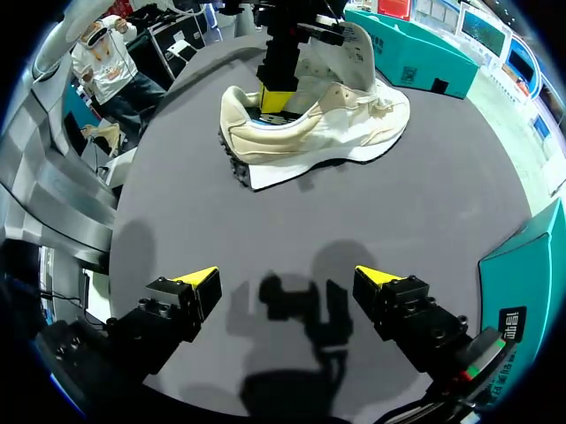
(1) What is the depth value of pixel 377,290? Report lengths in m.
Solution: About 0.075 m.
(2) Which sits in front relative to the camera, pixel 150,137 or pixel 374,352?
Solution: Pixel 374,352.
(3) For this image, determine the depth of pixel 410,64. Report lengths in m.
Solution: About 0.257 m.
(4) Tell me how far into the scene pixel 166,260 sits, measured from the camera. Report lengths in m.
Solution: About 0.214 m.
(5) I'd like the distance from the camera to pixel 432,167. Report lengths in m.
Solution: About 0.227 m.
(6) How far does pixel 292,187 sit from pixel 150,137? Report lengths in m.
Solution: About 0.367 m.
(7) From this vantage point, how far off is pixel 292,187? Report lengths in m.
Solution: About 0.239 m.
